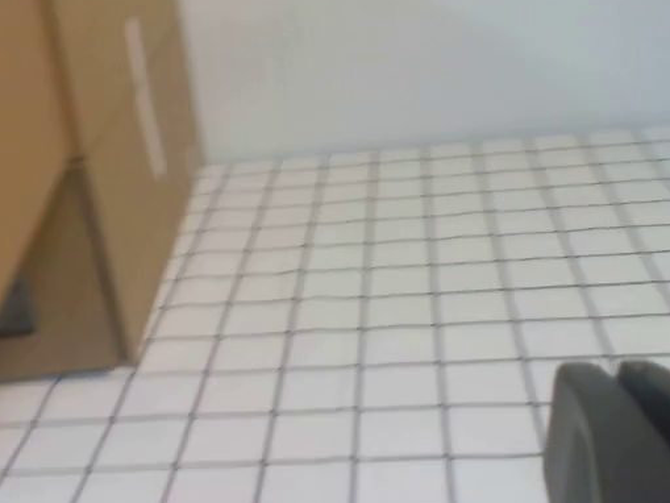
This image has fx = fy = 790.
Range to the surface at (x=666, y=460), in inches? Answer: About 3.3 in.
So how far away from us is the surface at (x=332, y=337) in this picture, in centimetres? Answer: About 50.3 cm.
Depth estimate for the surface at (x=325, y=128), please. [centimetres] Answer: About 76.6 cm.
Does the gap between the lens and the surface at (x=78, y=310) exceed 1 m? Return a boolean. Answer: False
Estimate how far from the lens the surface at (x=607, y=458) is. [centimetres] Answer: About 8.3 cm.
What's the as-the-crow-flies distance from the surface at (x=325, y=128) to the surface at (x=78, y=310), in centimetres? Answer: About 36.3 cm.
